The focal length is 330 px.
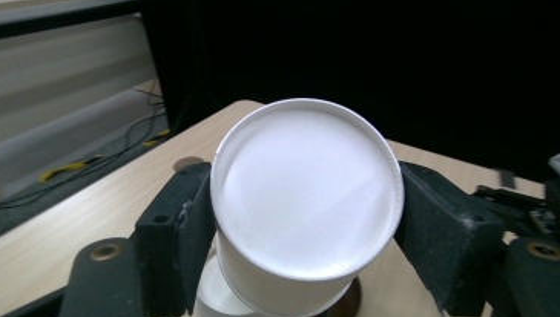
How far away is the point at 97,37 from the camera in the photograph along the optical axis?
1551 mm

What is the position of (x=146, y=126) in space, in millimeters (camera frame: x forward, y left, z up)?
(1974, 799, 192)

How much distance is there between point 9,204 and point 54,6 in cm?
86.9

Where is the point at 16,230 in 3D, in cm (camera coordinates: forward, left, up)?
(40.1, 32.8, -9.0)

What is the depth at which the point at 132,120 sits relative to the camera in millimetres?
1990

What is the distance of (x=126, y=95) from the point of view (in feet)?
7.363

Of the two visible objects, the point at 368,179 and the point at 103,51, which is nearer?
the point at 368,179

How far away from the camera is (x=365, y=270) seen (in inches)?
14.34

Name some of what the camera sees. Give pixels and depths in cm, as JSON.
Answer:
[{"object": "tilted paper cup", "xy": [307, 192], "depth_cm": 9.2}]

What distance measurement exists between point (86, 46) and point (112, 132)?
51.4 cm

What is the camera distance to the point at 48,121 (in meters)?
1.470

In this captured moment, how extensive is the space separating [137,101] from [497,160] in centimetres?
204.9

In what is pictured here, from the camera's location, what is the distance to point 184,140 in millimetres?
582

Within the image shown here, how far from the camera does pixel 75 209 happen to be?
17.04 inches

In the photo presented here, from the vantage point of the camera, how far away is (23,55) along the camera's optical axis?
4.320 feet

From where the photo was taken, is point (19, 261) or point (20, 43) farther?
point (20, 43)

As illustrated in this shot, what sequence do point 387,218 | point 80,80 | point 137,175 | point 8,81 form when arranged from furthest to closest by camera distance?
point 80,80 > point 8,81 > point 137,175 > point 387,218

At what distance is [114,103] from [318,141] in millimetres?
2356
